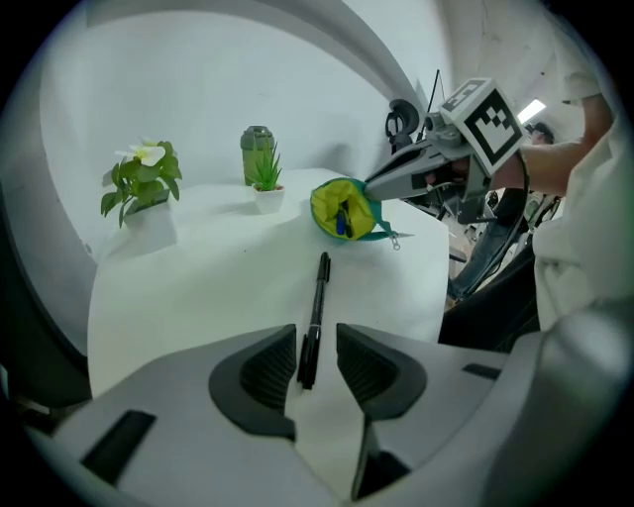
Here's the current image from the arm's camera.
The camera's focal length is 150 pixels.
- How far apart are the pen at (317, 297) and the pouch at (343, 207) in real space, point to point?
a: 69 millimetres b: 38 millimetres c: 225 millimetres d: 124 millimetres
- d
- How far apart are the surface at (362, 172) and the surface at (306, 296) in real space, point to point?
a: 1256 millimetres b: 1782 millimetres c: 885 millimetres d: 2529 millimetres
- a
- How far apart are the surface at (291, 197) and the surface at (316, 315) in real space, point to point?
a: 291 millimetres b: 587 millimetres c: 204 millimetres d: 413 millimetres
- a
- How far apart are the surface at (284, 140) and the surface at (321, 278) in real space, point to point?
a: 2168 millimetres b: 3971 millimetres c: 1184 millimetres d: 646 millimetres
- d
